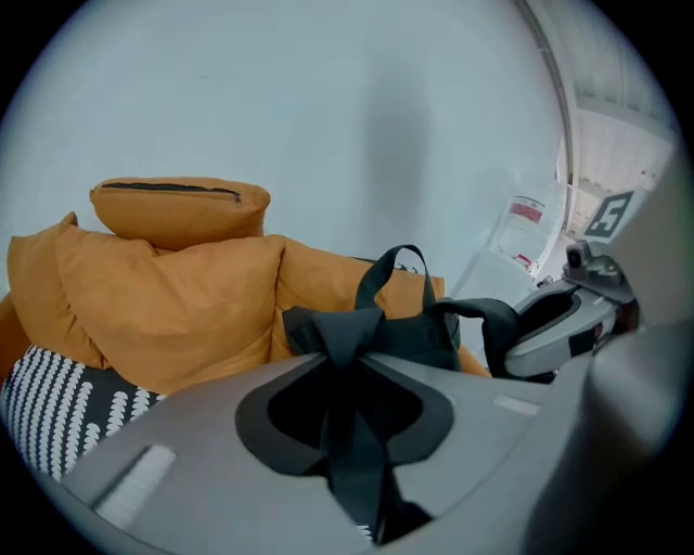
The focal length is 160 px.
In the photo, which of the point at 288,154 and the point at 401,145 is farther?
the point at 401,145

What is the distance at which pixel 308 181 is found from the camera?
355mm

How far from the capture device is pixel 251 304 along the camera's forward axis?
0.709 feet

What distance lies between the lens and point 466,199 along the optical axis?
555mm

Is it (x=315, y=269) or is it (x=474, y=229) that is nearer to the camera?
(x=315, y=269)

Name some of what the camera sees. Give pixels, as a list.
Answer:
- orange cushions (163, 304)
- thin black strap (347, 444)

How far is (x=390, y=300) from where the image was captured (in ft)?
1.194

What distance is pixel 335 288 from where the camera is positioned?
0.986ft

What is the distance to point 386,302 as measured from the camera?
1.177 feet

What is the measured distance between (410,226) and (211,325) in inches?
23.02

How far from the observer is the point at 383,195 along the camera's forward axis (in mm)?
439

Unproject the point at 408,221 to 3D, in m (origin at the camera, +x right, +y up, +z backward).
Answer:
(0.206, 0.182, -0.518)

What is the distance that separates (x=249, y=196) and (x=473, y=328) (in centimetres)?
111.3

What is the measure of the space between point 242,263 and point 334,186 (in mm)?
296

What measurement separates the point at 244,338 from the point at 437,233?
69.4 cm

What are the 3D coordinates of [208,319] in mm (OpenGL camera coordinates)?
(-188, -60, -180)

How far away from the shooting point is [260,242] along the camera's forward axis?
22.4 centimetres
